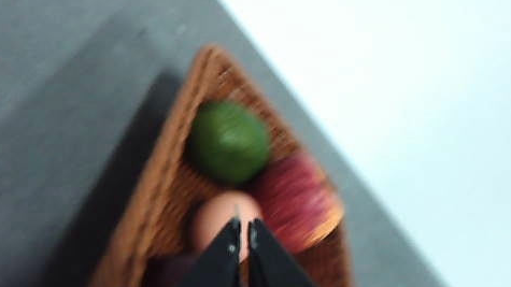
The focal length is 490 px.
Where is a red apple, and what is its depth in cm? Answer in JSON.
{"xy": [297, 199], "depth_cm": 36.3}
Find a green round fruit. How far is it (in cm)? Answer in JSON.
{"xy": [229, 139], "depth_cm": 34.8}
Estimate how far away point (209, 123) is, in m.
0.346
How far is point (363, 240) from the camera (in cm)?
66.0
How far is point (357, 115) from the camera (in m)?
0.811
